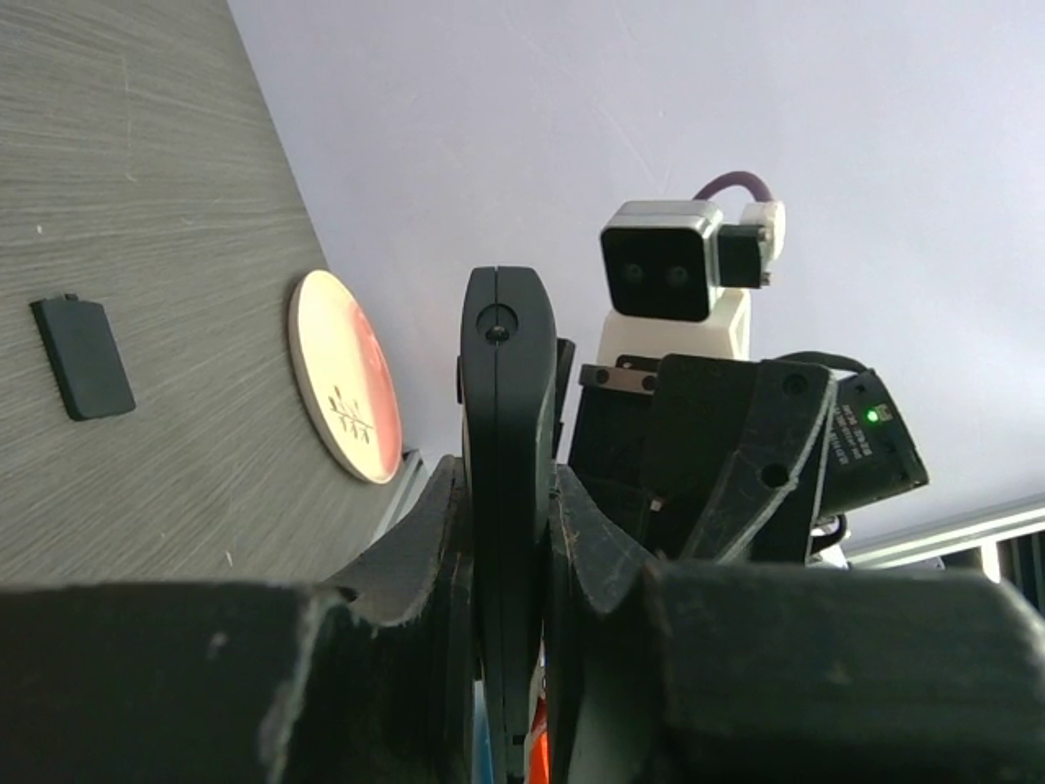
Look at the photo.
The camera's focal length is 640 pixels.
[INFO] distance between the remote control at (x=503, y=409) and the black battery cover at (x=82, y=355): 28.9 centimeters.
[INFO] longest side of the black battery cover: 5.9 centimeters.
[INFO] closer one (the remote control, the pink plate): The remote control.
